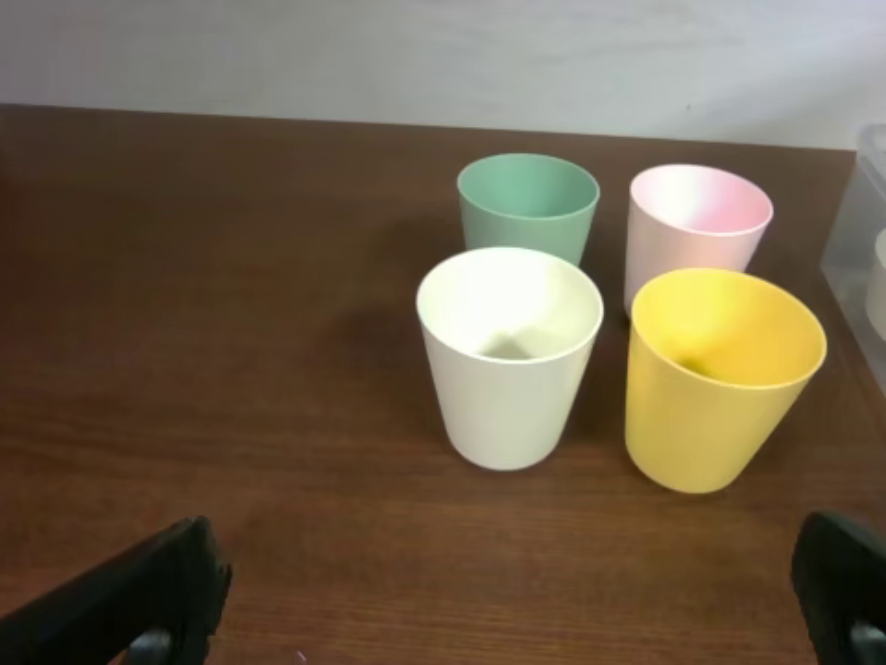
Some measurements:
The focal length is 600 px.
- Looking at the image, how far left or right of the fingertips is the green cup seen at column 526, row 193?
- 0.7 cm to the right.
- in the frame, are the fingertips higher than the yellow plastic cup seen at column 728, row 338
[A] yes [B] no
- B
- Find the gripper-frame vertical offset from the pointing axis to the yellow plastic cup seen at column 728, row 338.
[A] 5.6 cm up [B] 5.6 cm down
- B
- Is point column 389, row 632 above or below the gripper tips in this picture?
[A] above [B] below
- B
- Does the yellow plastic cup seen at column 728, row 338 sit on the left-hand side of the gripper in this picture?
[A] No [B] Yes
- A
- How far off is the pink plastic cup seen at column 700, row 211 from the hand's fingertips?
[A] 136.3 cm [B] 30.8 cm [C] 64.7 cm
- B
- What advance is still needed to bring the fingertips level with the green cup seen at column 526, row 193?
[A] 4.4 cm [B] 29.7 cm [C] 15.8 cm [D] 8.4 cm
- B
